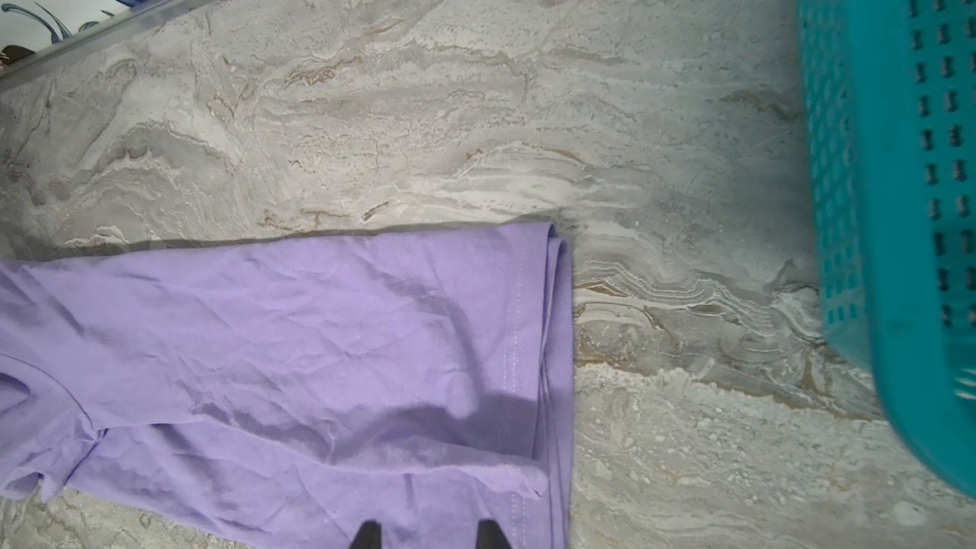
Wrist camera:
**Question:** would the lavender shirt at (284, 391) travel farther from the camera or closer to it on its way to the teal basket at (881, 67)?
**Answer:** closer

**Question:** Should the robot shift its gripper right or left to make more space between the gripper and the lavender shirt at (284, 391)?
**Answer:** right

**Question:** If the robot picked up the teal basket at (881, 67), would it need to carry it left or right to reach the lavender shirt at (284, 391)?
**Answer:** left

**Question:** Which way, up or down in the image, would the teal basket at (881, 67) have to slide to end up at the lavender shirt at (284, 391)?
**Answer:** down

